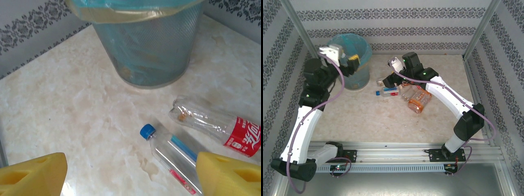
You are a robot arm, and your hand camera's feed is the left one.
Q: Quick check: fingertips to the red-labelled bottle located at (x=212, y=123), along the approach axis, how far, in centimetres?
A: The axial distance from the jaws to the red-labelled bottle located at (x=212, y=123) is 18.4 cm.
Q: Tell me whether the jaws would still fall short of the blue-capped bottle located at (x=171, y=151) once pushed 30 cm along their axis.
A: No.
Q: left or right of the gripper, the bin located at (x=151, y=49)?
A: To grasp the bin located at (x=151, y=49), the jaws have to slide right.
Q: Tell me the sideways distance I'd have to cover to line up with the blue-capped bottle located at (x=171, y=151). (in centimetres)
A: The left/right gap between the gripper fingers and the blue-capped bottle located at (x=171, y=151) measures 8.2 cm to the right.
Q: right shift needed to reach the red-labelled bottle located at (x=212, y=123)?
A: Yes.
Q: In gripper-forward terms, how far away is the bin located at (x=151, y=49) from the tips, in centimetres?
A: In the pointing direction, the distance still to close between the jaws and the bin located at (x=151, y=49) is 22.9 cm.
